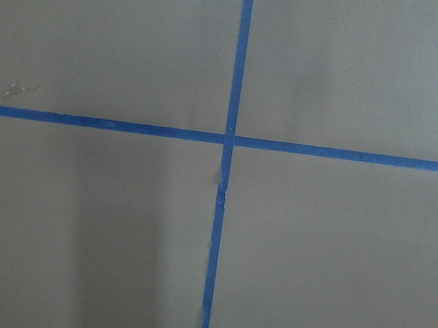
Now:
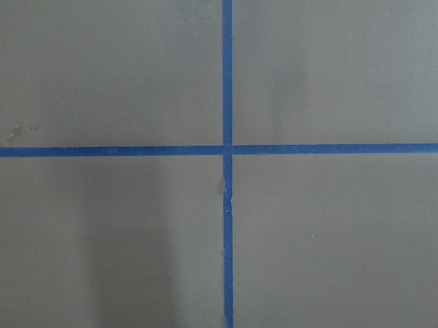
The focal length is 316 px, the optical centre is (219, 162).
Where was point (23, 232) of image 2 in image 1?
[7, 196]
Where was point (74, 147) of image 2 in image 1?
[70, 115]
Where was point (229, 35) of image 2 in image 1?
[247, 20]
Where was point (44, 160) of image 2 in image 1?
[38, 125]
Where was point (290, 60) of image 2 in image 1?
[307, 56]
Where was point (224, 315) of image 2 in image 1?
[202, 307]
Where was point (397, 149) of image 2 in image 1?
[403, 163]
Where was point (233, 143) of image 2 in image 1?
[236, 134]
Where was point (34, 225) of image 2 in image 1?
[19, 190]
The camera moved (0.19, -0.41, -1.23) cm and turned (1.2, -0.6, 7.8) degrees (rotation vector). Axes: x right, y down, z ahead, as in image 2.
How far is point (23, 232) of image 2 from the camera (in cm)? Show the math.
Same point in image 1: (7, 196)
Lens distortion: small
Corrected for the turn = (7, 196) rotated by (-1.2, 0.6, -7.8) degrees = (18, 231)
Parallax in x = 18 − 23 = -5 px, too small to triangulate
Depth ≈ 33.7 cm
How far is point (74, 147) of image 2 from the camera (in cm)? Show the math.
Same point in image 1: (70, 115)
Lens distortion: small
Corrected for the turn = (70, 115) rotated by (-1.2, 0.6, -7.8) degrees = (70, 142)
Parallax in y = 142 − 147 = -5 px, too small to triangulate
Depth ≈ 33.3 cm
